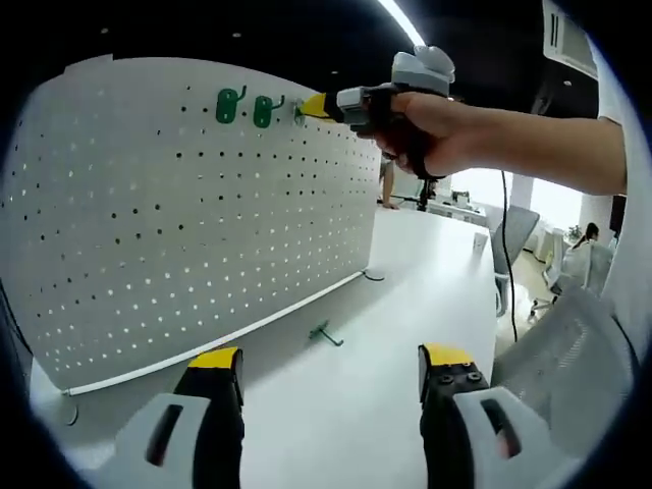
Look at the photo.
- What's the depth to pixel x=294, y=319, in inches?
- about 13.9 in
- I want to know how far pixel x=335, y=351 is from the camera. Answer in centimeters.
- about 28.8 cm
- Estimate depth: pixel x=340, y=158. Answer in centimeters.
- about 36.3 cm
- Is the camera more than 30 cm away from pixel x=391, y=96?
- no
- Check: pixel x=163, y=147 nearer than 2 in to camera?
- no
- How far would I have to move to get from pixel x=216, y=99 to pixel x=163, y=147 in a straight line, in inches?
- about 3.1 in
